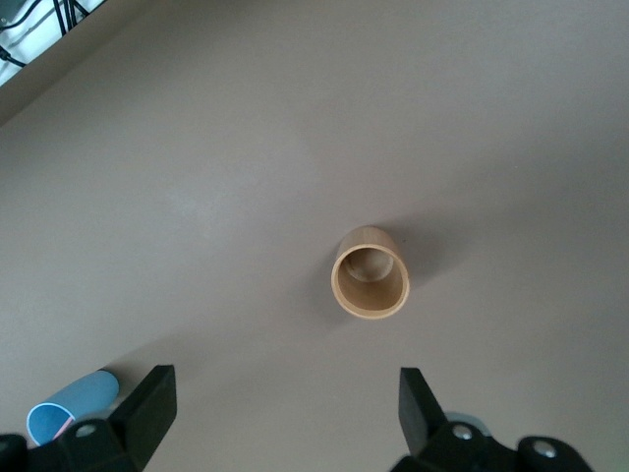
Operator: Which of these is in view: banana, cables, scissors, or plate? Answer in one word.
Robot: Cables
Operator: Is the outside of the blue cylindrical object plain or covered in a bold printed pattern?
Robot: The outside of the blue object looks plain, with no bold printed pattern.
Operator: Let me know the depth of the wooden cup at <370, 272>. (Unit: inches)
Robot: 20.4
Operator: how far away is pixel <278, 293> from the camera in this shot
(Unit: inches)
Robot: 21.6
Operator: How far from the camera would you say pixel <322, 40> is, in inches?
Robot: 18.6
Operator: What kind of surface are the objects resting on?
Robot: A plain greyish-beige surface
